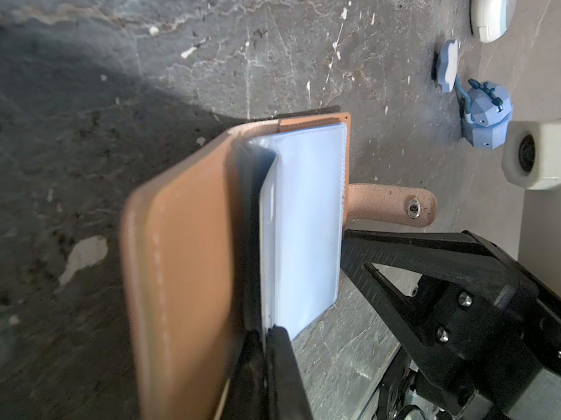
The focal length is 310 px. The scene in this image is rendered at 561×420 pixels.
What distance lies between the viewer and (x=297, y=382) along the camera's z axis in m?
0.079

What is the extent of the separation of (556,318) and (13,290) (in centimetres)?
19.8

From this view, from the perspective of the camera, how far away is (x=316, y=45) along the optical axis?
0.456ft

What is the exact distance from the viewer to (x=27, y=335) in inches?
2.86

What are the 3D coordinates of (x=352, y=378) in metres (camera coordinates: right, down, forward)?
(0.057, 0.126, 0.264)

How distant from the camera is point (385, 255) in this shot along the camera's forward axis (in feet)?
0.572

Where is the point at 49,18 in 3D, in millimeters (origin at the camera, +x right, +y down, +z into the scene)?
(-51, -39, 61)

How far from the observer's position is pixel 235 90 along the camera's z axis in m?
0.106

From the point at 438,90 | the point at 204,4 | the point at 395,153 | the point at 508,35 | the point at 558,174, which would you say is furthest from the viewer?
the point at 508,35

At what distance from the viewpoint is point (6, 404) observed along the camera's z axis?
2.86 inches

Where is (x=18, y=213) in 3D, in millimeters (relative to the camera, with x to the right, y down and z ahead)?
(-58, 1, 65)

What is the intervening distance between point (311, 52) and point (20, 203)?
0.123 meters

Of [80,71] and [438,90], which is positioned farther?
[438,90]

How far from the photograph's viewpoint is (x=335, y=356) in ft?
0.745

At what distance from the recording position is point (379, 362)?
320 millimetres

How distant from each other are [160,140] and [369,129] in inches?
6.05

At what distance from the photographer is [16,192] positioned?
64 millimetres

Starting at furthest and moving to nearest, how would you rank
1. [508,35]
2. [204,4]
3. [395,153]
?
[508,35]
[395,153]
[204,4]

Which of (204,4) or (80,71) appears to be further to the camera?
(204,4)

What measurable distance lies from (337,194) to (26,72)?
13.5 centimetres

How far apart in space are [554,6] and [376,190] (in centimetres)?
58.2

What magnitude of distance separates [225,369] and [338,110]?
0.426 ft

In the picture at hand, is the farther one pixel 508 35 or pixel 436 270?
pixel 508 35
